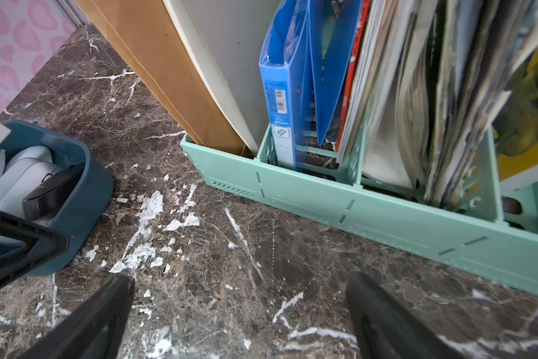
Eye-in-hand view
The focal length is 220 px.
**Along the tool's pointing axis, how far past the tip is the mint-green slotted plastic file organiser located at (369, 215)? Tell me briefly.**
About 86 mm, forward only.

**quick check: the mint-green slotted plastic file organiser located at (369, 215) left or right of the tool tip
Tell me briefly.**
The answer is right.

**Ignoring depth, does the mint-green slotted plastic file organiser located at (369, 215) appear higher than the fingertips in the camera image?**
Yes.

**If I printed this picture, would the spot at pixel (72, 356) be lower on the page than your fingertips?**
Yes.

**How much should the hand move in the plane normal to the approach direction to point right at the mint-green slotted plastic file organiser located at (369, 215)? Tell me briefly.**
Shift 110 mm right and 34 mm down.

